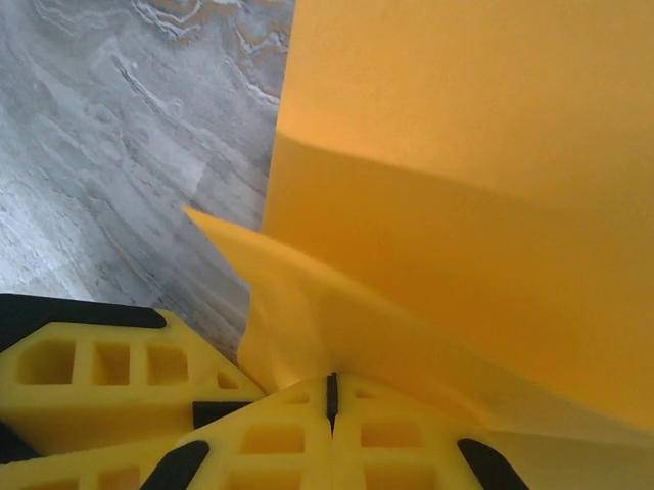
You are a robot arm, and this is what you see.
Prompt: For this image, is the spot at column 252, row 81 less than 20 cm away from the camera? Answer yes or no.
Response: yes

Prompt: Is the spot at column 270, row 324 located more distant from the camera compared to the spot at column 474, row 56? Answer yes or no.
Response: yes

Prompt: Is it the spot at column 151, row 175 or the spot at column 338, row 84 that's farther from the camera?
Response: the spot at column 151, row 175

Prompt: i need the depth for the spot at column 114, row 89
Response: 10.5 cm

